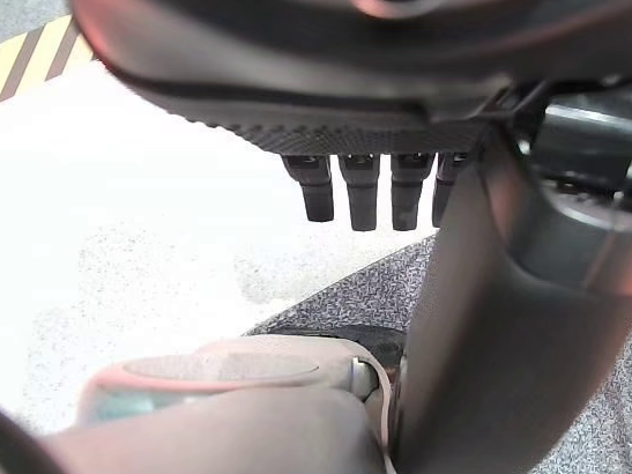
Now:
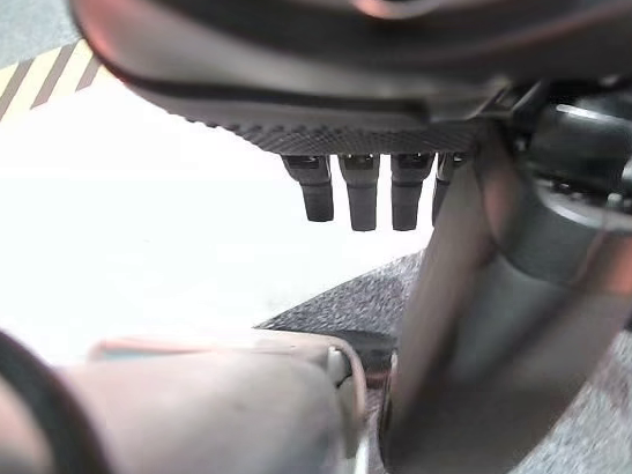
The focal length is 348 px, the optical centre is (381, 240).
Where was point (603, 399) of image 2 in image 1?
[610, 378]
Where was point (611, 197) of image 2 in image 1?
on the gripper
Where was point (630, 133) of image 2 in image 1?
on the gripper
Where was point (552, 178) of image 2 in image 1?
on the gripper
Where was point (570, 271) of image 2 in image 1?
on the gripper
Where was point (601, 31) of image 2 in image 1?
on the gripper
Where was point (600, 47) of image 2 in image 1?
on the gripper
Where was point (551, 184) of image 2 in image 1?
on the gripper
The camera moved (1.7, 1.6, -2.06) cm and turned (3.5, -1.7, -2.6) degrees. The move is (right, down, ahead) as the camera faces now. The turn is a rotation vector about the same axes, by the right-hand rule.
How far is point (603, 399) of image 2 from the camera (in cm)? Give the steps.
Match in image 1: (610, 378)
Lens distortion: small
With the camera's turn undone = (610, 378) rotated by (-3.5, 1.7, 2.6) degrees = (624, 418)
Disparity in x = 624 - 603 = 21 px
Pixels from centre = 624 - 381 = 243 px
Depth = (focal length * move right - pixels from centre * move ahead) / disparity = (348 * 1.7 - 243 * (-2.06)) / 21 = (591.6 - (-500.58)) / 21 = 1092.18 / 21 = 52.0 cm
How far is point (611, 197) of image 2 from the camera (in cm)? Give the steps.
Match in image 1: it moves with the camera, so can't triangulate
Depth: about 5.9 cm
